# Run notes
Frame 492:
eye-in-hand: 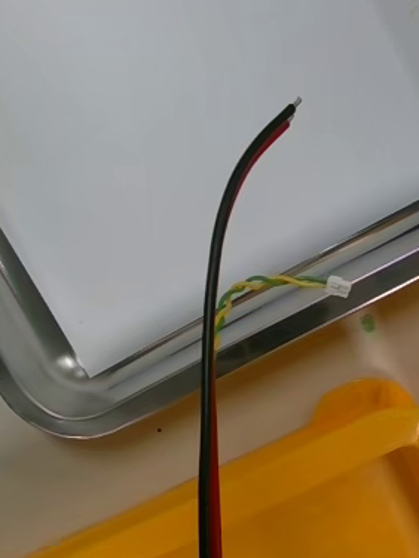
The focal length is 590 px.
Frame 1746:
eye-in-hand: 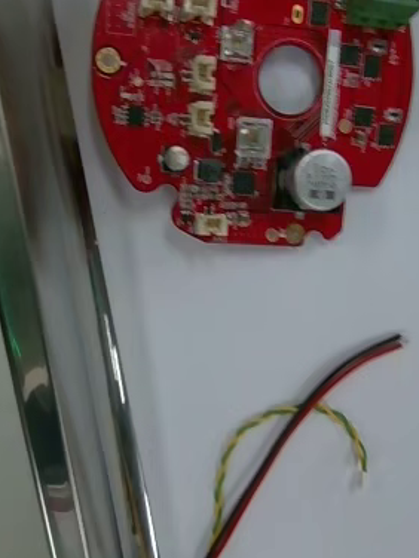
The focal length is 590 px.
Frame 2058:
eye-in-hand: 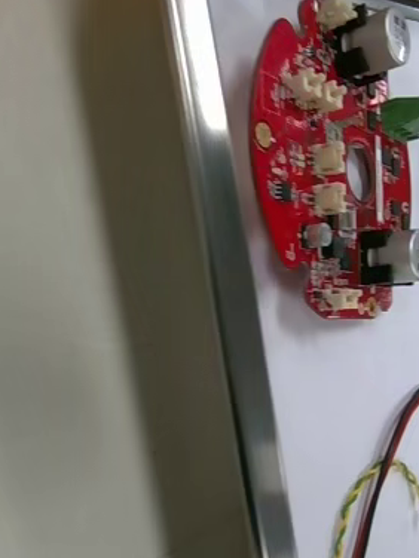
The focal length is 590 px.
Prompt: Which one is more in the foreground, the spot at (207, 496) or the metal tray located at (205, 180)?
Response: the metal tray located at (205, 180)

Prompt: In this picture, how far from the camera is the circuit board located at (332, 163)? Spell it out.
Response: one hundred sixty-four millimetres

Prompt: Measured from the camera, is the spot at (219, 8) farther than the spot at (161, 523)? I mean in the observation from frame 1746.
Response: no

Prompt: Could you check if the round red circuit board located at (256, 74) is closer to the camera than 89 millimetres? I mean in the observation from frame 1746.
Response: no

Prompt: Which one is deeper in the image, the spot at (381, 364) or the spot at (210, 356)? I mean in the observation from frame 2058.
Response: the spot at (381, 364)

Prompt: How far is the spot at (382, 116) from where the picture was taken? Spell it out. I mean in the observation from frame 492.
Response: two hundred fifty-three millimetres

